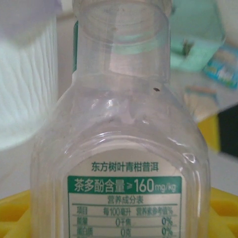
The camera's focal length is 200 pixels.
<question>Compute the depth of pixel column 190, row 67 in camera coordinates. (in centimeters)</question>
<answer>The camera is 47.1 centimeters from pixel column 190, row 67.</answer>
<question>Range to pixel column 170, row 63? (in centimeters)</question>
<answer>The camera is 45.2 centimeters from pixel column 170, row 63.</answer>
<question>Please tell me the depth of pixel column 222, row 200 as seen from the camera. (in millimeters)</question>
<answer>69 millimeters or so.</answer>
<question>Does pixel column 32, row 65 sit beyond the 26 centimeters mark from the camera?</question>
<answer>No</answer>
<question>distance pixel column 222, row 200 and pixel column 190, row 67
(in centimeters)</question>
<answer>It's about 45.1 centimeters.</answer>
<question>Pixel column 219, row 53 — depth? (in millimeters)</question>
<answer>Close to 531 millimeters.</answer>
